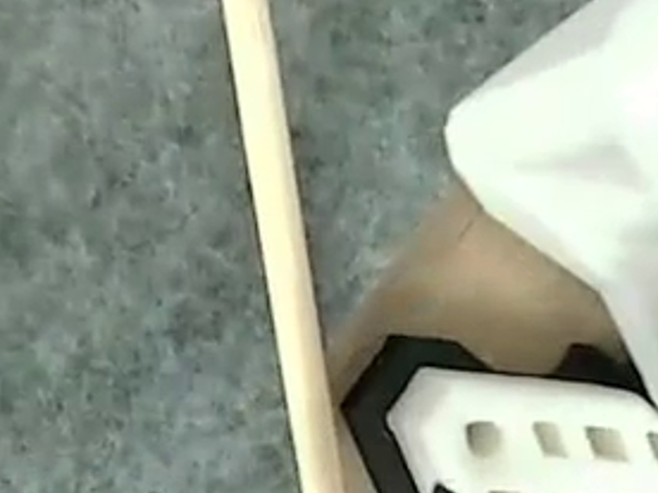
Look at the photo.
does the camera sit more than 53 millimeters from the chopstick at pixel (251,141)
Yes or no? yes
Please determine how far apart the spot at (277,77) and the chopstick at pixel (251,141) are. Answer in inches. 0.3 inches
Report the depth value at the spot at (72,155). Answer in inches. 4.8 inches
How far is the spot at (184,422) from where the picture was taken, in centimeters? 12.8 centimeters
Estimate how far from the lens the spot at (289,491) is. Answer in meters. 0.133 meters
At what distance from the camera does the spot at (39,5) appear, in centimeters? 11.8 centimeters
